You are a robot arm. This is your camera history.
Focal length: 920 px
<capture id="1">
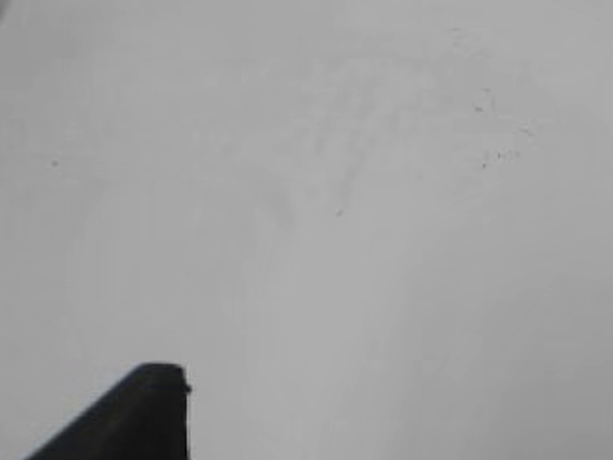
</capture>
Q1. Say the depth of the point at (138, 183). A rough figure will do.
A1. Around 17 in.

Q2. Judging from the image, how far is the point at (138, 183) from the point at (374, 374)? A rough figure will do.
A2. It's about 6 in.

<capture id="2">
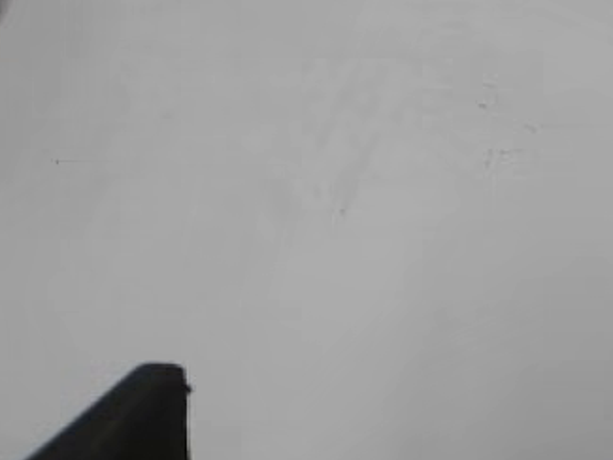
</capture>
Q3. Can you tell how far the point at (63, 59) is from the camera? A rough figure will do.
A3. Depth: 19 in.

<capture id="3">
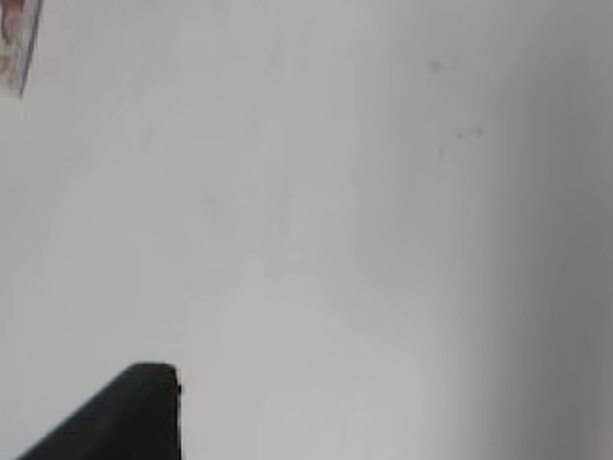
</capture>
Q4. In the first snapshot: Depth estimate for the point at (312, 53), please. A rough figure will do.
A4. I'd say 19 in.

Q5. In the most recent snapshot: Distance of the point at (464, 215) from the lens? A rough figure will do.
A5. 15 in.

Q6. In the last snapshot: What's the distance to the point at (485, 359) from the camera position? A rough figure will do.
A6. I'd say 15 in.

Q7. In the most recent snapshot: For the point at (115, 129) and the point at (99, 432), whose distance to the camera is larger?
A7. The point at (115, 129) is more distant.

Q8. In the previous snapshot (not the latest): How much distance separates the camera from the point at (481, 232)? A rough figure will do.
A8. Around 16 in.

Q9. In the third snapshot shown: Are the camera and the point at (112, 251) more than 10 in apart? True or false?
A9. True

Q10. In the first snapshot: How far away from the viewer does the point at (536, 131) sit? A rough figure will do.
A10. It's roughly 17 in from the lens.

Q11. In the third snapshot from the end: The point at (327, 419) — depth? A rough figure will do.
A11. Its depth is about 14 in.

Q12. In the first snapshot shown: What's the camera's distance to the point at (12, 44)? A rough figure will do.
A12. Somewhere near 20 in.

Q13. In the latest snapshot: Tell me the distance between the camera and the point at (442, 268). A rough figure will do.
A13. It's roughly 15 in from the lens.

